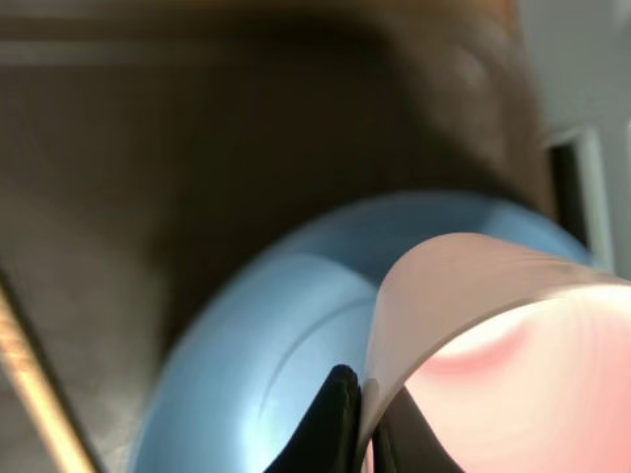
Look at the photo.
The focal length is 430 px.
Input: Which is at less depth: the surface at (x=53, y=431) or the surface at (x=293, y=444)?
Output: the surface at (x=293, y=444)
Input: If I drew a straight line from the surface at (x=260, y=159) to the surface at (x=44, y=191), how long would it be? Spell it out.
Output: seventy-six millimetres
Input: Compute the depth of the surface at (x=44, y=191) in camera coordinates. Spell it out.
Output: one hundred fifty-eight millimetres
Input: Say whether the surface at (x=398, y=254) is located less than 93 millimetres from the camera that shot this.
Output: no
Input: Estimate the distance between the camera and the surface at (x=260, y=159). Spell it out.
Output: one hundred seventy-five millimetres
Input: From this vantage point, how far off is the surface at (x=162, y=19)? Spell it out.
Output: one hundred sixty-five millimetres
